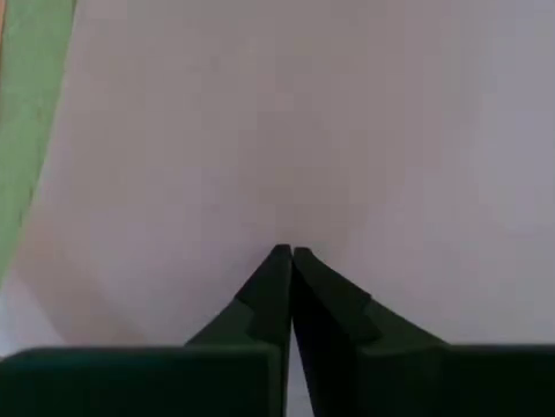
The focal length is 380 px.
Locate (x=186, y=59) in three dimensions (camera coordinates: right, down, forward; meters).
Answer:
(-0.027, -0.044, 0.108)

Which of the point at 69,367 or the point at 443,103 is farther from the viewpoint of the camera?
the point at 443,103

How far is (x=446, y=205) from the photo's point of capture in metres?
0.110

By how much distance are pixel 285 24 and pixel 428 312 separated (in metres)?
0.093

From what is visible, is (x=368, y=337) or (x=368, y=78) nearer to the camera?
(x=368, y=337)

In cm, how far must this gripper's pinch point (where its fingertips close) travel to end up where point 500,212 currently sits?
6.3

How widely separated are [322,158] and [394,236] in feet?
0.098

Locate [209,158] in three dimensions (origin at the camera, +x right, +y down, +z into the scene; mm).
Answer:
(-19, -14, 103)

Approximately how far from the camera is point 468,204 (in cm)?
11.1

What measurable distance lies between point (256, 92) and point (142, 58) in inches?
1.35

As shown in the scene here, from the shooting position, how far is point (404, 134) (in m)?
0.112

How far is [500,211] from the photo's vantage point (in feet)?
0.366

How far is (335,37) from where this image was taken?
4.55 inches

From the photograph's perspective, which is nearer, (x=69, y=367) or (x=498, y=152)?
(x=69, y=367)

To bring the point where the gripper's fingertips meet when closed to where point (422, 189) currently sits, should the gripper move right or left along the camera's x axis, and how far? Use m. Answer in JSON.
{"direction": "right", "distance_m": 0.037}

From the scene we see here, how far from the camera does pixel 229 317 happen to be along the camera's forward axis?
65mm

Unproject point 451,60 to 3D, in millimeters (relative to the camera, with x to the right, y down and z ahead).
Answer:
(54, -46, 119)

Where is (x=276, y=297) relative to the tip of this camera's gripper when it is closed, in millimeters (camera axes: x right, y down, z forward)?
(-5, -2, -36)

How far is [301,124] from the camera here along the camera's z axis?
10.9 cm

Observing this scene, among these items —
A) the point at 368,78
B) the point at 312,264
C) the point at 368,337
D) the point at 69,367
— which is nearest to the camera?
the point at 69,367

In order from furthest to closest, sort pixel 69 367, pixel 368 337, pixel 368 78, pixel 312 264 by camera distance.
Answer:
pixel 368 78, pixel 312 264, pixel 368 337, pixel 69 367

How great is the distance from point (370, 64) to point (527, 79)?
50 mm

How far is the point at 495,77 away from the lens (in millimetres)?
119

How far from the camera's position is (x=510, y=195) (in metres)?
0.113
